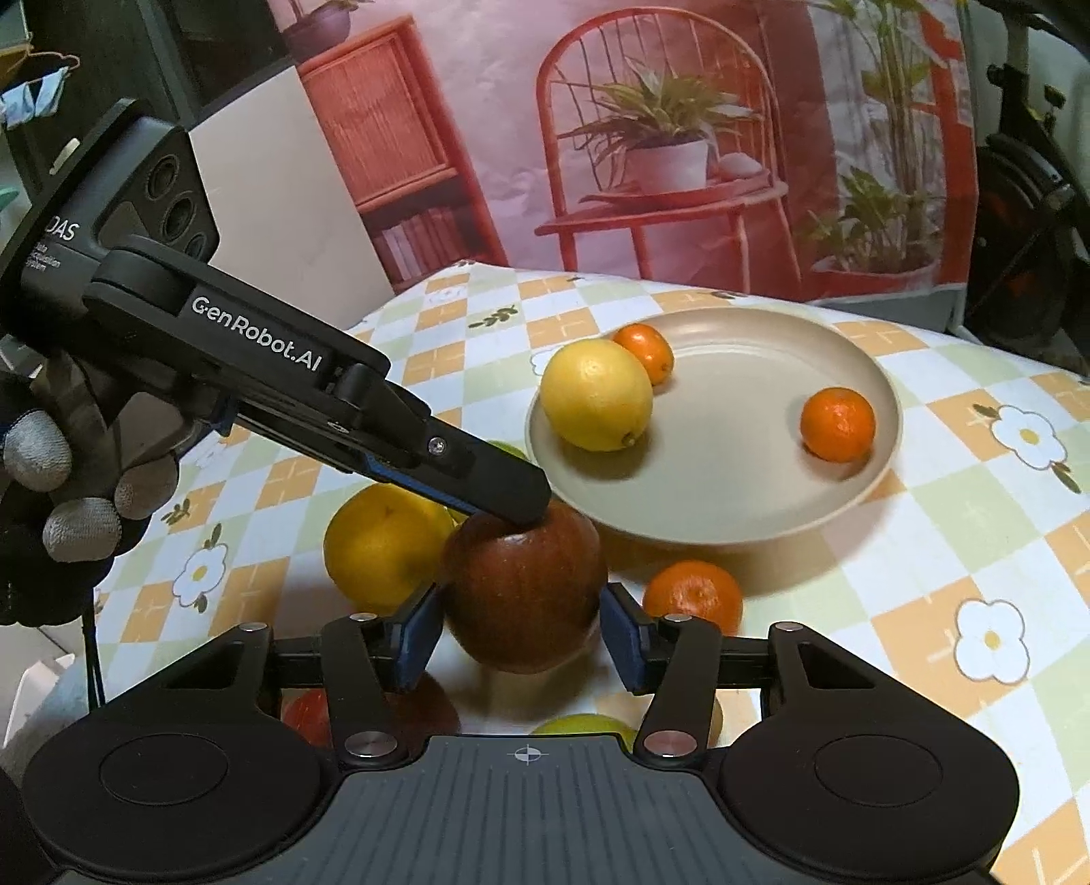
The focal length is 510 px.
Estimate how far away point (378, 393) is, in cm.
11.2
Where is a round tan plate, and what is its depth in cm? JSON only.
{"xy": [716, 491], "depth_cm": 22.4}
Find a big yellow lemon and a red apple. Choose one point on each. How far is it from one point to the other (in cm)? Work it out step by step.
Big yellow lemon: pixel (597, 395), depth ~ 23.4 cm
Red apple: pixel (525, 593), depth ~ 12.7 cm
Difference across the image ~ 7.5 cm
Depth difference = 23.4 - 12.7 = 10.7 cm
Total distance = sqrt(difference across the image**2 + depth difference**2) = sqrt(7.5**2 + 10.7**2) = 13.1 cm
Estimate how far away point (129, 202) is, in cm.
10.4
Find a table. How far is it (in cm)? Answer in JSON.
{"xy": [954, 545], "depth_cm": 15.8}
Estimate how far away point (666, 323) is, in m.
0.31
